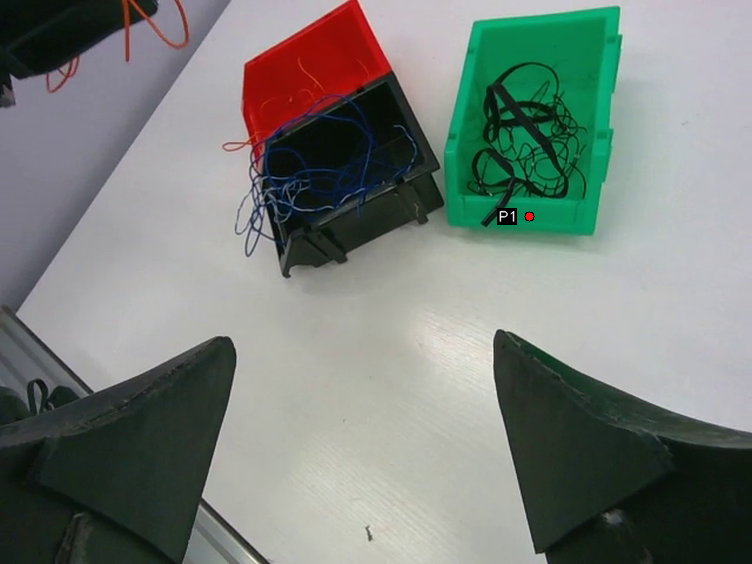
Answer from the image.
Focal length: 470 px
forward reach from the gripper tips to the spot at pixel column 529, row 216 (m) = 0.206
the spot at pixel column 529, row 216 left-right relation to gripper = right
